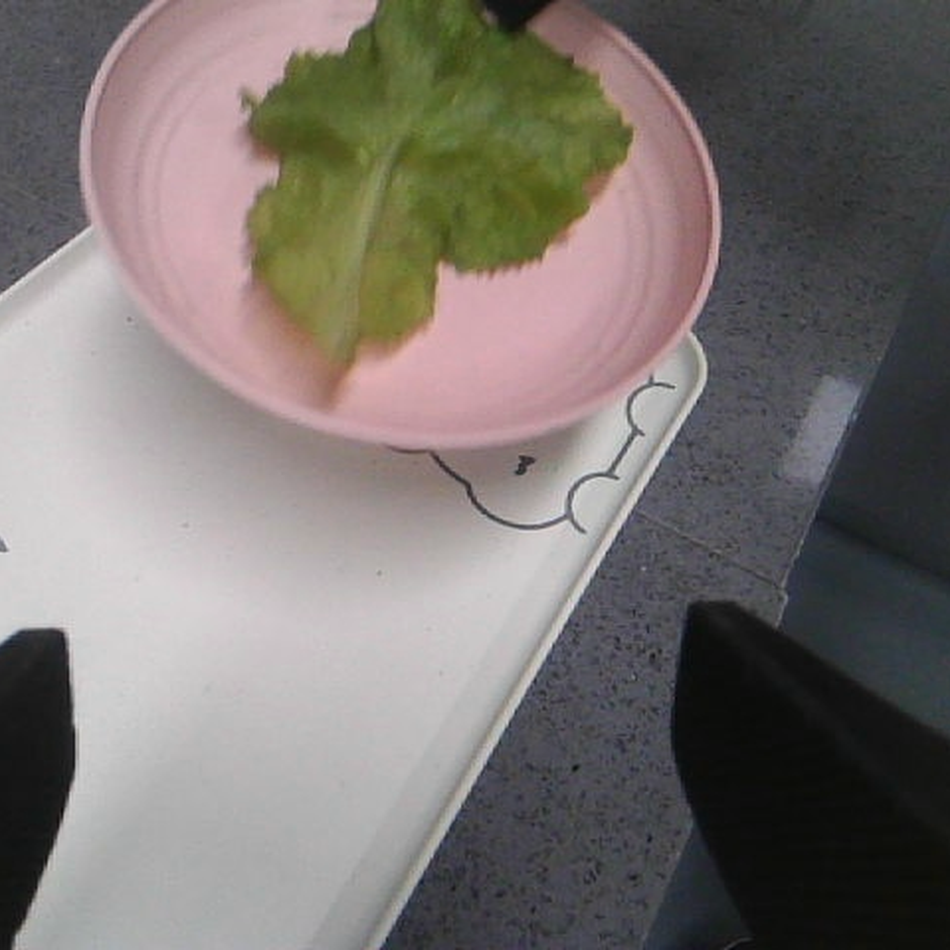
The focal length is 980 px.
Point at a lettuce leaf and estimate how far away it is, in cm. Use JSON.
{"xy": [446, 139], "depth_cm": 34.0}
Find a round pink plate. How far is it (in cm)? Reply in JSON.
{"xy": [531, 347], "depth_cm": 33.4}
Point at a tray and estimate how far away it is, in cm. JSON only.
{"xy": [309, 622], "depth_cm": 34.0}
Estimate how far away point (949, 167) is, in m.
0.514
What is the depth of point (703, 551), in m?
0.368
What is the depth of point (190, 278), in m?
0.327
